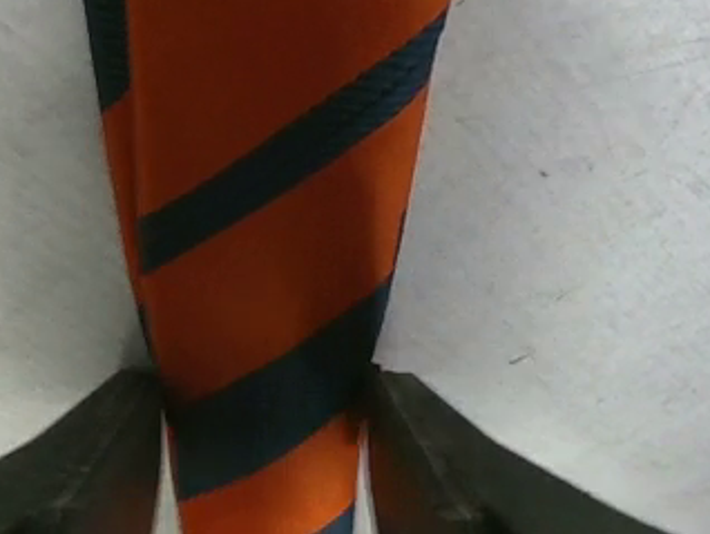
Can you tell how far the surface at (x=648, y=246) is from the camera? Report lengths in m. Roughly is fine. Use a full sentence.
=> The range from the camera to the surface at (x=648, y=246) is 0.15 meters.
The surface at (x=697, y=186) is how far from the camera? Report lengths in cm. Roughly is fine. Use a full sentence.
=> From where the picture was taken, the surface at (x=697, y=186) is about 14 centimeters away.
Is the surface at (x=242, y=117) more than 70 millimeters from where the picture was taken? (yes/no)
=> Yes.
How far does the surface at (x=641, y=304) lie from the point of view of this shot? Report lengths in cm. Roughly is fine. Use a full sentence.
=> The range from the camera to the surface at (x=641, y=304) is 16 centimeters.
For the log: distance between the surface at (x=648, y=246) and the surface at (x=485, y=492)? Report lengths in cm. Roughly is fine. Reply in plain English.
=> Straight-line distance, the surface at (x=648, y=246) to the surface at (x=485, y=492): 7 centimeters.
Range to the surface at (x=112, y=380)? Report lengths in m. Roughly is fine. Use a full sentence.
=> The distance from the camera to the surface at (x=112, y=380) is 0.13 meters.
